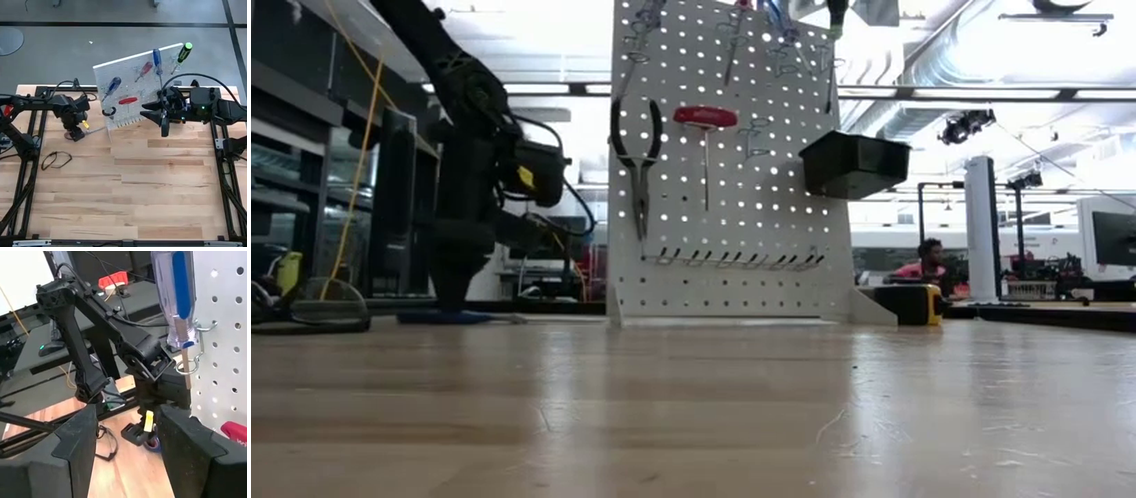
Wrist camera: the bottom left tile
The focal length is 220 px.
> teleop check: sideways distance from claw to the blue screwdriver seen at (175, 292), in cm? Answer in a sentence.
The arm's lateral step to align the jaws with the blue screwdriver seen at (175, 292) is 4.2 cm to the right.
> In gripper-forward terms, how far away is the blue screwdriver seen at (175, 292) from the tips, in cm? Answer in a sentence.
The along-axis distance from the fingertips to the blue screwdriver seen at (175, 292) works out to 8.8 cm.
